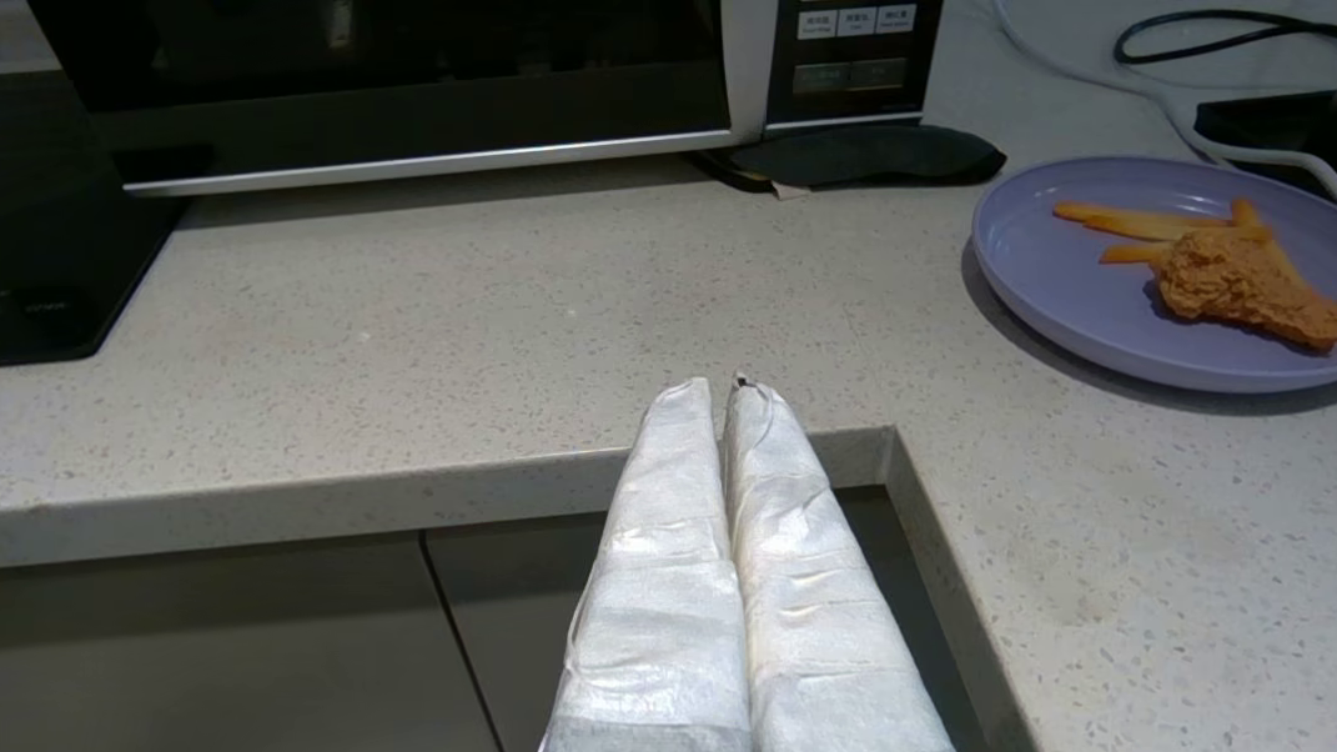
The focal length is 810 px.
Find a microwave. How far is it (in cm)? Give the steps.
Position in the image: (252, 95)
Edges: (80, 97), (923, 97)
Apparent size = 923 - 80 = 843 px
True size ≈ 46.8 cm
Distance from the camera = focal length × true size / apparent size = 810 × 46.8 / 843 = 45.0 cm
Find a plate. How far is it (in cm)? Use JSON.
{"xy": [1085, 304], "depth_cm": 37.8}
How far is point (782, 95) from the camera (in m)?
0.467
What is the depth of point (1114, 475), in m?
0.324
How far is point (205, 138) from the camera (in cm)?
44.4
